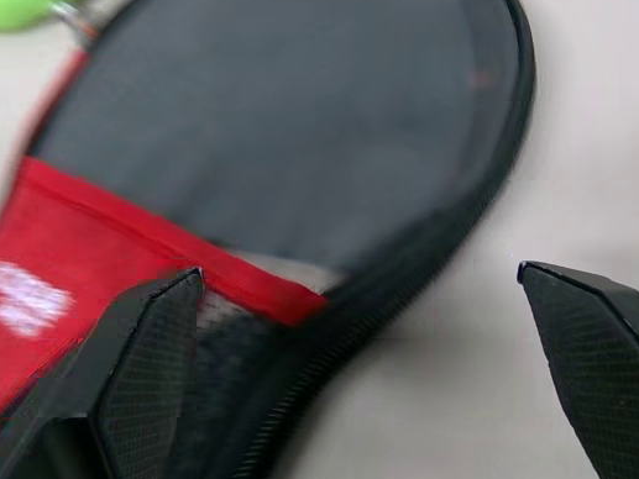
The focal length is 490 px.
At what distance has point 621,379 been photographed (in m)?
0.07

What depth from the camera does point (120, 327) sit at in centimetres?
7.0

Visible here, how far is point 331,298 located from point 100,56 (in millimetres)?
177

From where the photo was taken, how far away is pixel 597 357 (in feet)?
0.25

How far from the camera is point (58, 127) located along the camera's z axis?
0.685 feet

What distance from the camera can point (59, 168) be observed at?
19.4 cm

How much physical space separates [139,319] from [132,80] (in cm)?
17.5

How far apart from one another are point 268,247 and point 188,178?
47 millimetres

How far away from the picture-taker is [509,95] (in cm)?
16.2

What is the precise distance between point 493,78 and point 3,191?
212mm

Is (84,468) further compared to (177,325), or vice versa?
(177,325)

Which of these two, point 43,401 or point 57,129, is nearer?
point 43,401

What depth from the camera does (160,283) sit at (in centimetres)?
8.6

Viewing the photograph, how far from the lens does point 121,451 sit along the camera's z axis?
63mm

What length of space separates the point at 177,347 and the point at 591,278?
0.243ft

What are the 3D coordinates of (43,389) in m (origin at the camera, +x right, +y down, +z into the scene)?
(-0.035, 0.019, 0.061)

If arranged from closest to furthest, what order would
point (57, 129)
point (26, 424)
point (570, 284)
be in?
point (26, 424) → point (570, 284) → point (57, 129)

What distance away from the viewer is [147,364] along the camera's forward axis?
0.07 m

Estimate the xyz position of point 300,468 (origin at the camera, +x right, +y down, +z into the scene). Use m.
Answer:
(-0.005, 0.061, 0.129)

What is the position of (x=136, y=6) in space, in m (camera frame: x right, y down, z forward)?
(-0.092, -0.118, 0.242)

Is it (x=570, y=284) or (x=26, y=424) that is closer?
(x=26, y=424)

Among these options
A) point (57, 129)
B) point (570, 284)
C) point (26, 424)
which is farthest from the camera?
point (57, 129)

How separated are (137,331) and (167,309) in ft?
0.04
